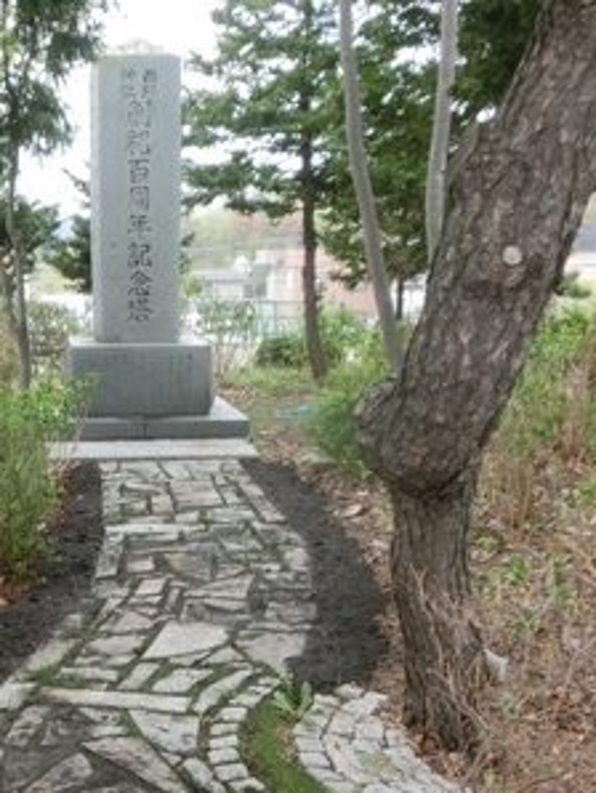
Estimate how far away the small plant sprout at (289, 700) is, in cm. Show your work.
Edges: (308, 681), (284, 716)
Actual span ≈ 14.7 cm
Span in the image = √((308 - 284)² + (716 - 681)²) = 42 px
Focal length ≈ 860 px
Depth = focal length · actual span / span in the image = 860 · 14.7 / 42 = 301.0 cm
